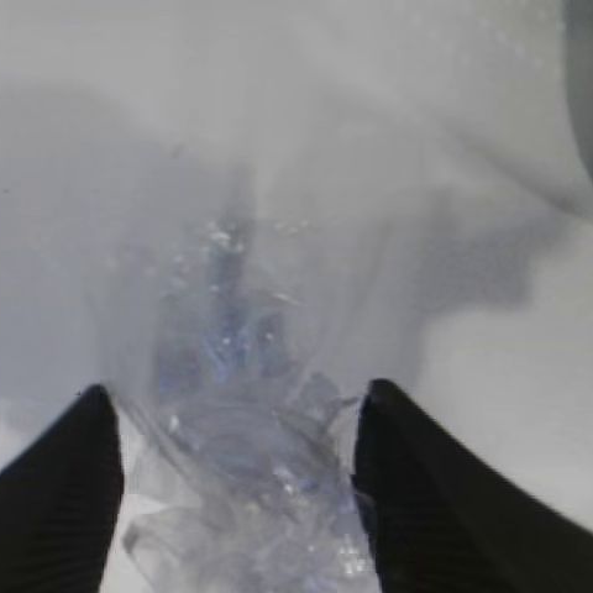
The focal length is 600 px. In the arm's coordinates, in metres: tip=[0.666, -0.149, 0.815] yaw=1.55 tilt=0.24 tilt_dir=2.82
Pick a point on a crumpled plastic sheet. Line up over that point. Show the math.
Crumpled plastic sheet: pixel (239, 457)
Where the gripper would land: (229, 375)
Error right in the image: about 0.001 m
Error up in the image: about -0.015 m
Image right, in the arm's axes = (cos(yaw), sin(yaw)) = (cos(1.55), sin(1.55)) = (0.021, 1.000)
Image up, in the arm's axes = (-sin(yaw), cos(yaw)) = (-1.000, 0.021)
Move = error right * image right + error up * image up = 0.001 * (0.021, 1.000) + (-0.015) * (-1.000, 0.021) = (0.015, 0.001) m
Target = tip + move = (0.666, -0.149) + (0.015, 0.001) = (0.681, -0.148) m
Distance to move = sqrt(0.015^2 + 0.001^2) = 0.015 m
Lined up before the move (within 0.02 m)? 0.015 < 0.02, so yes
